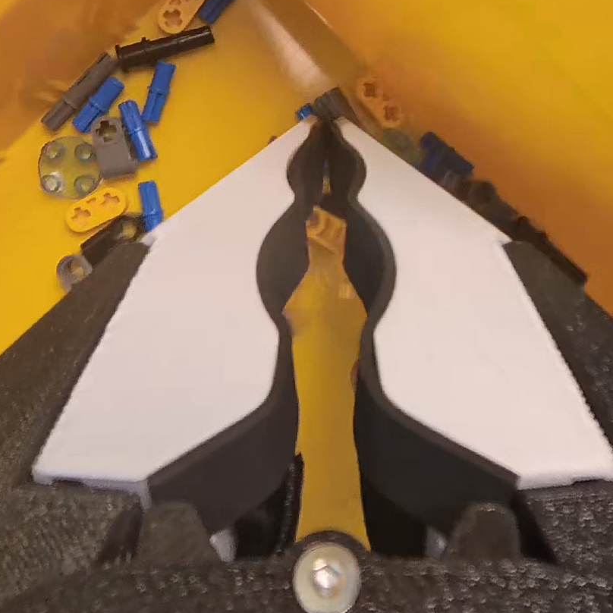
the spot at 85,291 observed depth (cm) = 8.9
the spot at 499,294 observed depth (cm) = 8.6
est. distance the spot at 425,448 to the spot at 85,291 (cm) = 5.1
